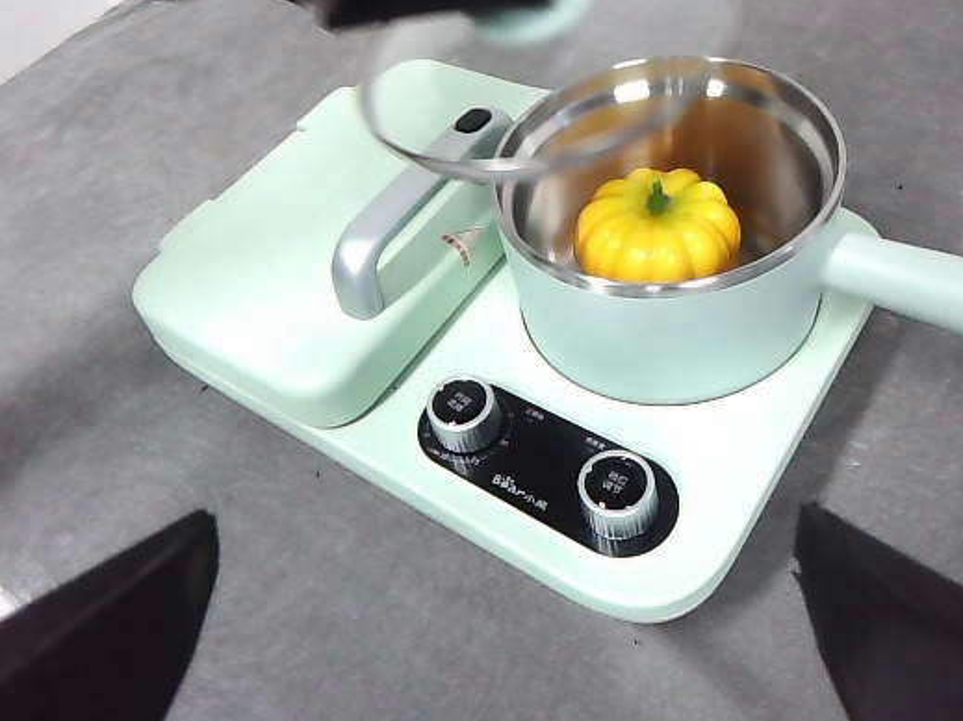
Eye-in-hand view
- In 3D, how far are the fingertips from the small steamer at [694, 338]?
- 247 mm
- How long is a straight line from the fingertips to the yellow-orange pumpkin at [657, 223]?
- 299 mm
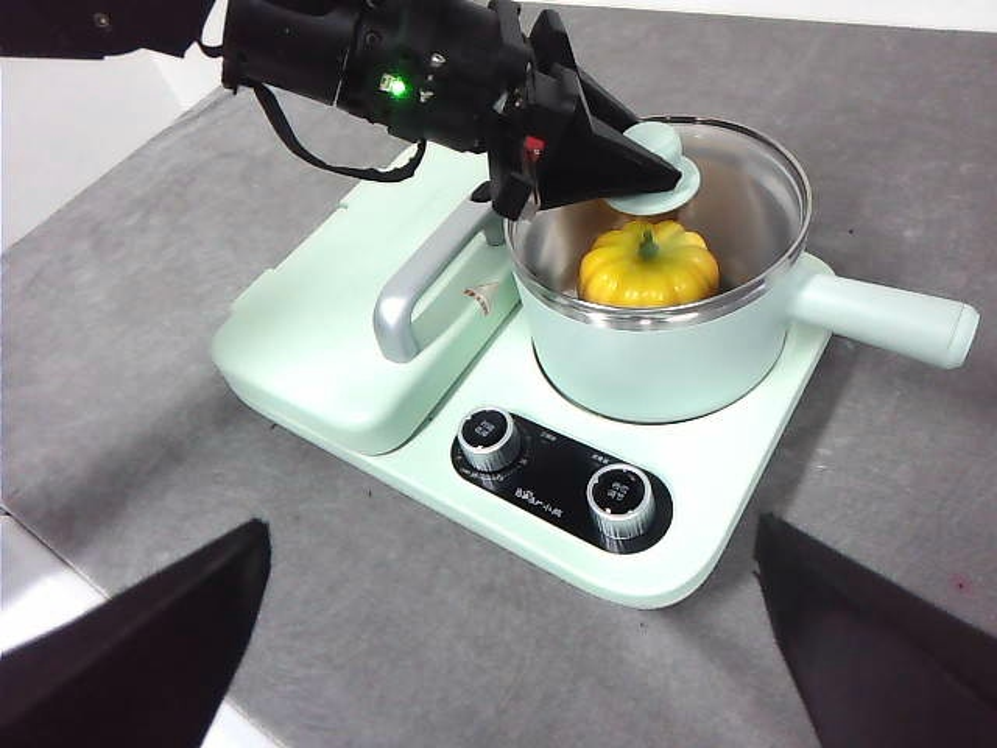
- In 3D, how far are the fingertips from the pumpkin at [648, 261]?
- 305 mm
